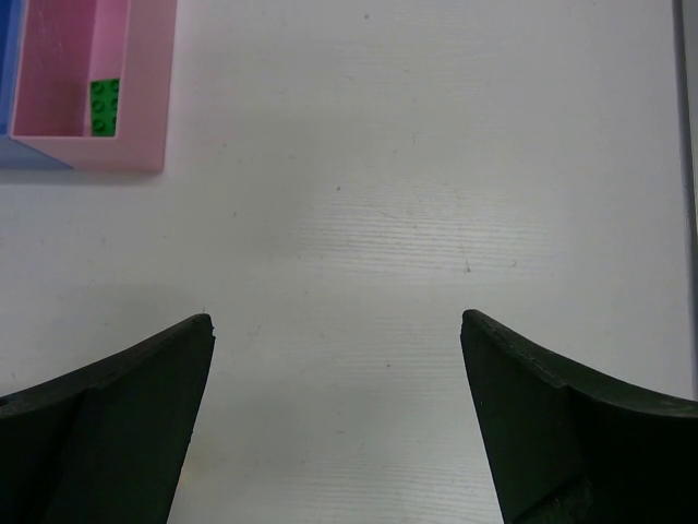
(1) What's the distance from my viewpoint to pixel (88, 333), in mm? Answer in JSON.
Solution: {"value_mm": 344}
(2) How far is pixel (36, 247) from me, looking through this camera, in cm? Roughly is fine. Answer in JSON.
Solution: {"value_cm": 35}
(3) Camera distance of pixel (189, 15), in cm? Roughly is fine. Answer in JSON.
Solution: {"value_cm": 37}
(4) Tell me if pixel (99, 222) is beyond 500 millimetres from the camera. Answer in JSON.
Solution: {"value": false}
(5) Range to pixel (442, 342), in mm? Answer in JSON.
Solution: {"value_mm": 342}
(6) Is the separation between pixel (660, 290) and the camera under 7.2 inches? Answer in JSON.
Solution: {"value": false}
